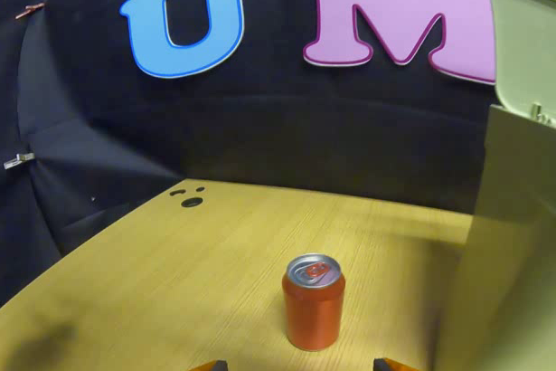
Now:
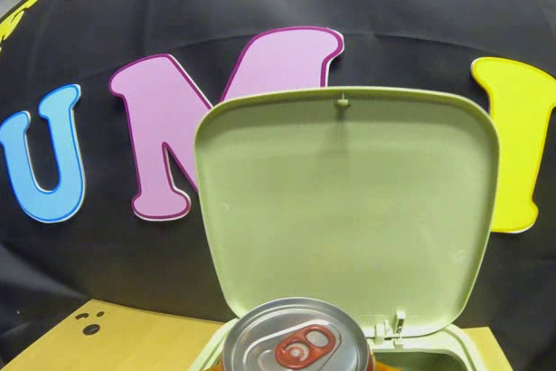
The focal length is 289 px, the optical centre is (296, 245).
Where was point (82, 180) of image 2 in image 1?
[240, 31]
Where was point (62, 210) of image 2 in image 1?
[202, 61]
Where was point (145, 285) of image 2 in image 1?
[275, 149]
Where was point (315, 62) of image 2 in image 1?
out of view
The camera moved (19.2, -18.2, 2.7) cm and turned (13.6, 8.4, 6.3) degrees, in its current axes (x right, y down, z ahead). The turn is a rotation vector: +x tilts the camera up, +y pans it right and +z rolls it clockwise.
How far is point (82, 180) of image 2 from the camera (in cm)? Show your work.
In image 1: (240, 31)
Lens distortion: too large to triangulate
Estimated depth: about 41.6 cm
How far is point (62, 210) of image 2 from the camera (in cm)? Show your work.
In image 1: (202, 61)
Lens distortion: too large to triangulate
Estimated depth: about 44.9 cm
